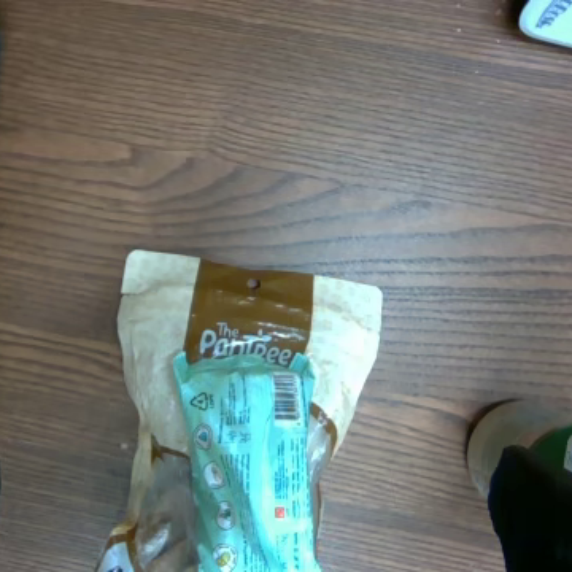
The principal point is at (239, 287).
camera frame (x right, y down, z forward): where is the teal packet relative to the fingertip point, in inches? [0.2, 0.9, 6.7]
